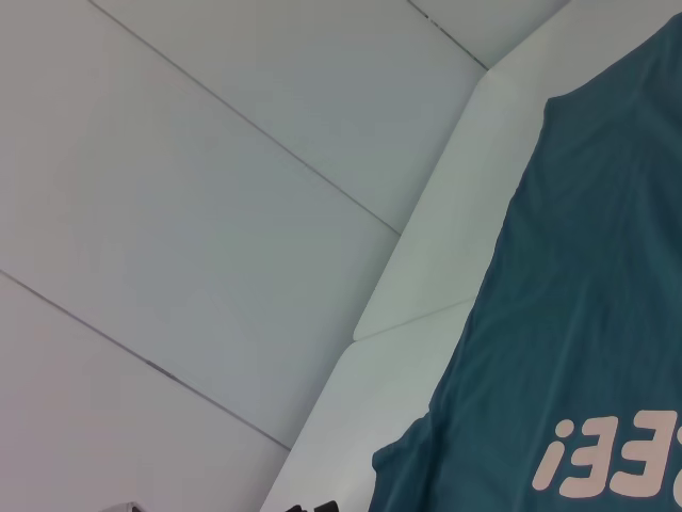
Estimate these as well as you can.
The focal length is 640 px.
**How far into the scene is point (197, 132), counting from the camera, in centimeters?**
98.1 cm

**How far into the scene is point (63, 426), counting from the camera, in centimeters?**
82.7 cm

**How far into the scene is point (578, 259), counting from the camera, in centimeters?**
55.1 cm

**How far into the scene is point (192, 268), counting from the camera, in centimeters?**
93.6 cm

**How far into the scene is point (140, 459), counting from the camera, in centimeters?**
85.8 cm

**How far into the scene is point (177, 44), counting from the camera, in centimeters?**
99.3 cm

